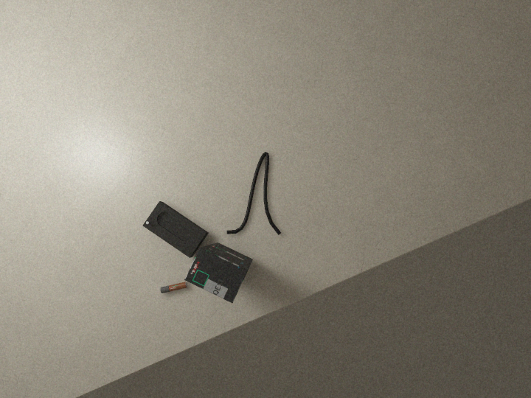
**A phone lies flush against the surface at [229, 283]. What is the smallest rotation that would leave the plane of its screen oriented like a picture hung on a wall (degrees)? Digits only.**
90

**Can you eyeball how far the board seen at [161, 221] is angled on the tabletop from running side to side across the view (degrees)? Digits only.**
34

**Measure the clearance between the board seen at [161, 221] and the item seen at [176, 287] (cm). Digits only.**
4.2

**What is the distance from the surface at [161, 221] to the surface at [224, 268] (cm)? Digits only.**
20.1

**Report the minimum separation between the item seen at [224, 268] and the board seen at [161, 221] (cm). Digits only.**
2.3

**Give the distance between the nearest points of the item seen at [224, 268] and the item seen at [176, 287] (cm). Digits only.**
4.3

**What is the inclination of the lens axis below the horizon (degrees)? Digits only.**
85

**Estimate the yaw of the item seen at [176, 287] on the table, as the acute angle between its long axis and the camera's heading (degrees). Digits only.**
79

